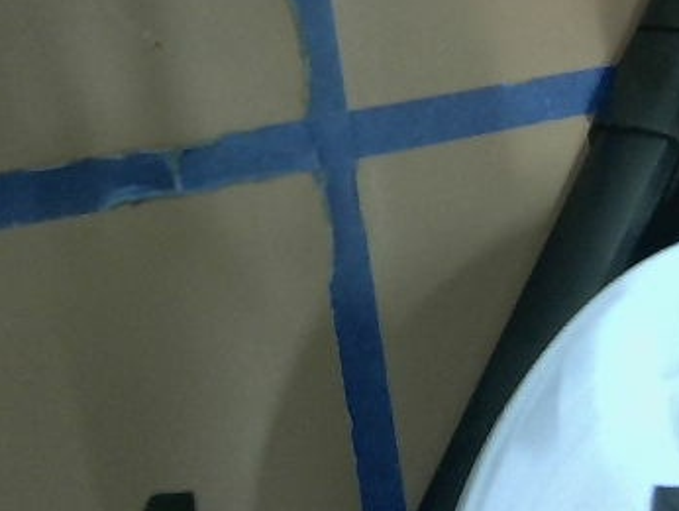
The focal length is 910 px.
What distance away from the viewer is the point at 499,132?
193mm

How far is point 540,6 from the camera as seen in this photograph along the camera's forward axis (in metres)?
0.19

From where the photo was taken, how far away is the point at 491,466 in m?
0.16

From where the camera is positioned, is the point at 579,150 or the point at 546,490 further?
the point at 579,150

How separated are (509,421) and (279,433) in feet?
0.17

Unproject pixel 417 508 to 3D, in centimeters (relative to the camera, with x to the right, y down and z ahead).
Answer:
(1.7, 5.4, 19.8)

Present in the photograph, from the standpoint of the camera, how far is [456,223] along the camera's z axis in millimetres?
192

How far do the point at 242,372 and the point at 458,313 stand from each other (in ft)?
0.16

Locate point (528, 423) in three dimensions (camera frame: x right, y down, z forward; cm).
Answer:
(3.3, 3.0, 16.3)

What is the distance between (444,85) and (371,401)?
6.7 centimetres

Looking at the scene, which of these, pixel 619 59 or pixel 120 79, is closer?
pixel 120 79

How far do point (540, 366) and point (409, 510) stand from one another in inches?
2.24

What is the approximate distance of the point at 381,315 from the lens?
18.9 centimetres

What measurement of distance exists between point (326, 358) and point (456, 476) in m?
0.04

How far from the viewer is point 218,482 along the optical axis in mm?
182

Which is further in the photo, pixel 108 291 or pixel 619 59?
pixel 619 59

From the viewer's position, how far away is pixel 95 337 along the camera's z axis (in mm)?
169

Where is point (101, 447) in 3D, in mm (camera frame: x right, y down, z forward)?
(-44, 36, 173)

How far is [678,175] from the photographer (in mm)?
185

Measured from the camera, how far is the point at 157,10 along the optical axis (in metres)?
0.16
